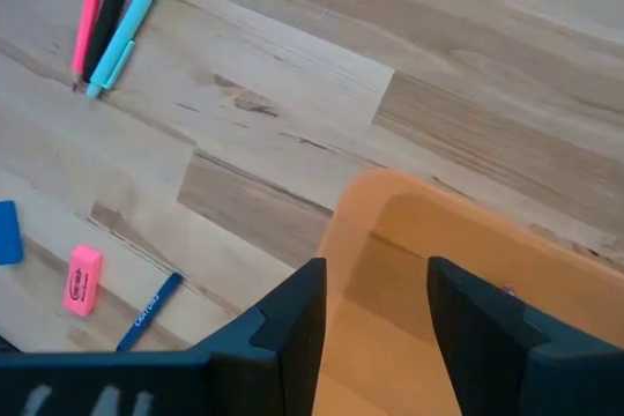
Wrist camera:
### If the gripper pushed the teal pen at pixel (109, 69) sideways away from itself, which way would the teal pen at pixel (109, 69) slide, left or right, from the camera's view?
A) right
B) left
B

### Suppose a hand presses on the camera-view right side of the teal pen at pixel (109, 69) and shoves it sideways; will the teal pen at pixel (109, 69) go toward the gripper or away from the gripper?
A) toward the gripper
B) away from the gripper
B

